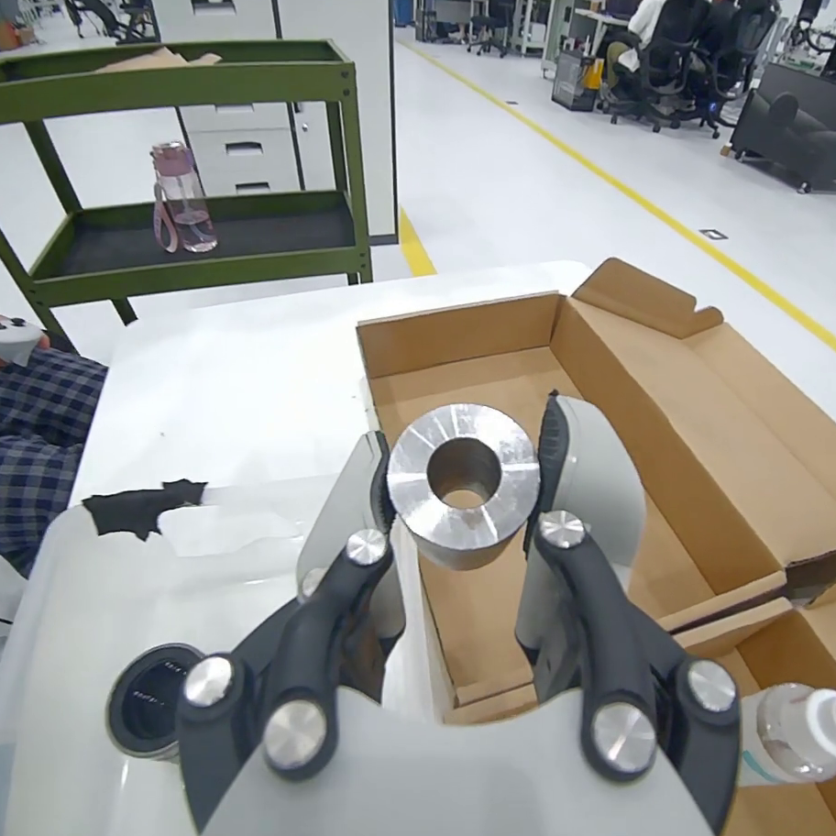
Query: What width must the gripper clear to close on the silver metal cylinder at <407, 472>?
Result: about 3.7 centimetres
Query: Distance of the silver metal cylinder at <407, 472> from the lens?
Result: about 10.9 centimetres
